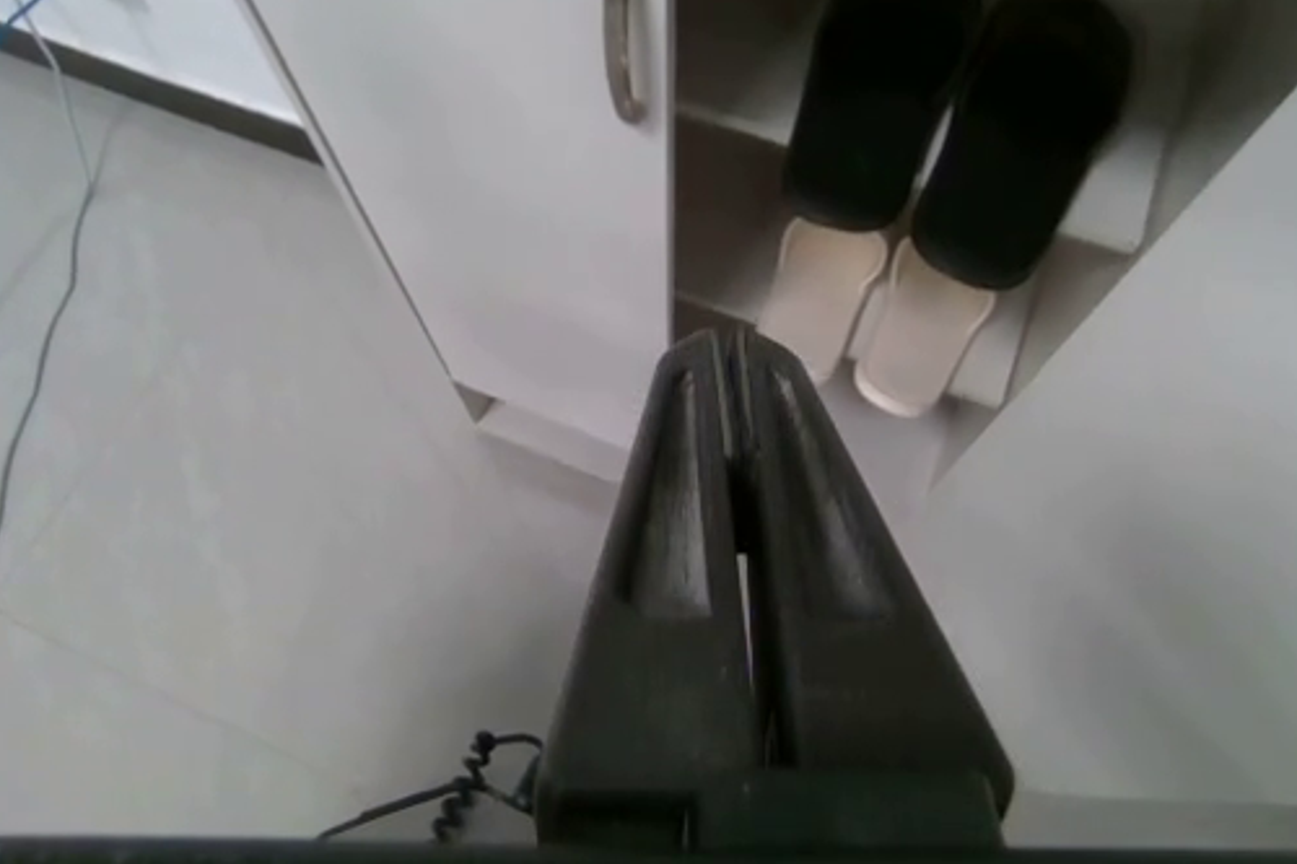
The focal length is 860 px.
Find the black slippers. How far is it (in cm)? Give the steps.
Location: (1018, 149)
Edge pixels: (797, 119), (1055, 228)
Size in pixels = sqrt((1055 - 797)^2 + (228 - 119)^2) = 280 px
True size: about 17.4 cm
Depth = focal length * true size / size in pixels = 860 * 17.4 / 280 = 53.4 cm
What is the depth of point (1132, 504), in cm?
53.8
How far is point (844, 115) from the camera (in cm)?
54.8
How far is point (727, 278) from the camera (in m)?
0.78
